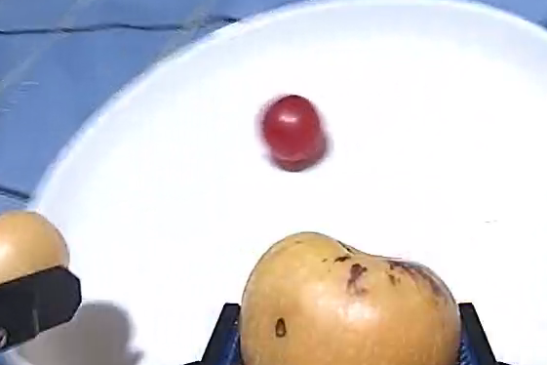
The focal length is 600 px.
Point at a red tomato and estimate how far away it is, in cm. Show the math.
Position in the image: (290, 126)
Opposite edges: (277, 98), (309, 165)
Size in the image = √((309 - 277)² + (165 - 98)²) = 74 px
Physical size ≈ 3.3 cm
Distance from the camera = focal length × physical size / size in the image = 600 × 3.3 / 74 = 26.8 cm
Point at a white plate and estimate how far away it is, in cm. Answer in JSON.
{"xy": [485, 152], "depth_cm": 24.9}
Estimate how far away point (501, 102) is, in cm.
25.9
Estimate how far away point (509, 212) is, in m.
0.226
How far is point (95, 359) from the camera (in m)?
0.211
